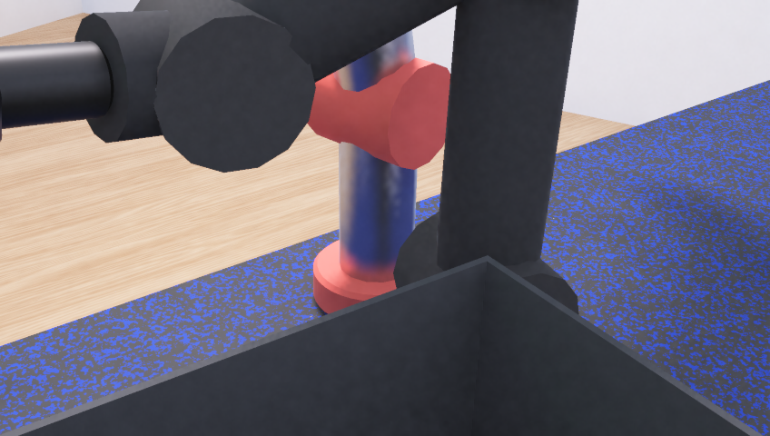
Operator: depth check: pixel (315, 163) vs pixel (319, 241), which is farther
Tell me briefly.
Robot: Pixel (315, 163).
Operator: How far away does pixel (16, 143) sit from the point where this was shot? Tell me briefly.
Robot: 108.1 inches from the camera.
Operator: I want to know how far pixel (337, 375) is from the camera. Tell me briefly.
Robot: Roughly 17.1 inches from the viewpoint.
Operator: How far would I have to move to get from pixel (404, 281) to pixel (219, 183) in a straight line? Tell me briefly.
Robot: Roughly 78.7 inches.
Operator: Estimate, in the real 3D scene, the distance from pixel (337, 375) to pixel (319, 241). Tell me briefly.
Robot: Around 19.3 inches, point to point.
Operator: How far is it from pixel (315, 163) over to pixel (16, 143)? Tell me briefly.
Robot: ~37.2 inches
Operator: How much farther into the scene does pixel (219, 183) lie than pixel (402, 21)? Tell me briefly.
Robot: by 81.0 inches
